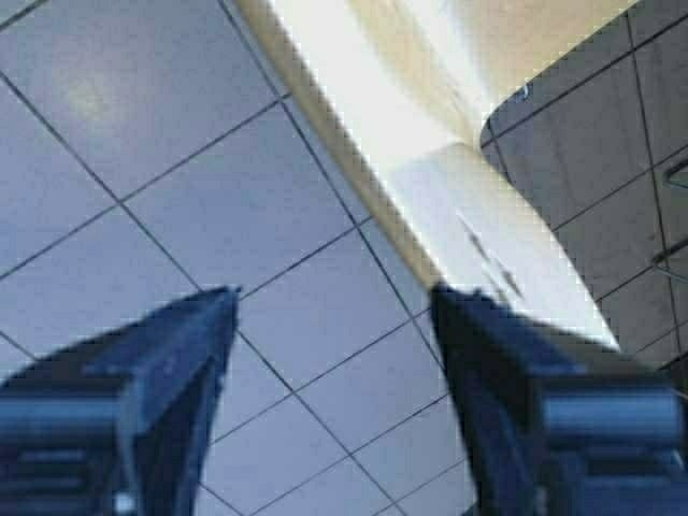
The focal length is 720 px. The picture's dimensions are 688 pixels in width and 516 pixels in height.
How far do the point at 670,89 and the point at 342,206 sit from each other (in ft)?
1.961

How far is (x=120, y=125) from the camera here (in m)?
0.939

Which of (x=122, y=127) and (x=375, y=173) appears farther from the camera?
(x=122, y=127)

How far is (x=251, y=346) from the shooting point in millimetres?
1268

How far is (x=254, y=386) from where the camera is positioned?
1332 mm

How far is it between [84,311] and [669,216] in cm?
110.3

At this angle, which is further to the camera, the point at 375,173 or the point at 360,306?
the point at 360,306

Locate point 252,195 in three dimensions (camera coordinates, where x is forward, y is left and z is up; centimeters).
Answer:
(107.3, 13.7, 12.3)

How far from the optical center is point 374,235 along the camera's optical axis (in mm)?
1208

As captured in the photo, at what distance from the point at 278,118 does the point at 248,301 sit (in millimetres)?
333

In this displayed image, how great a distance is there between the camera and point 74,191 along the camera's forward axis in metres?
0.975

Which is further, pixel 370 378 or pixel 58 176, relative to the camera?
pixel 370 378

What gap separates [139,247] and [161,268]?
5.3 centimetres

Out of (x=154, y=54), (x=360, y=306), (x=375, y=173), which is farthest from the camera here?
(x=360, y=306)

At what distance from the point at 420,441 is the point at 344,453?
0.184 meters

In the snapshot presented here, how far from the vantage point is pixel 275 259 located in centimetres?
116.3

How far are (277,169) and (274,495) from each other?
82.0 cm

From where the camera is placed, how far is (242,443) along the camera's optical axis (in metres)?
1.423

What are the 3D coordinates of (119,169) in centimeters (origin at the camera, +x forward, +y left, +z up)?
(97.7, 30.5, 14.7)

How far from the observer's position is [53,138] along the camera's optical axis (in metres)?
0.921

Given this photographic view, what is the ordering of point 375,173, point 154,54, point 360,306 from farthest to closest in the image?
1. point 360,306
2. point 154,54
3. point 375,173

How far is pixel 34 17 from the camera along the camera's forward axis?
2.714ft

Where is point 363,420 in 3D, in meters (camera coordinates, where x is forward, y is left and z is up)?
(1.507, -0.043, -0.302)
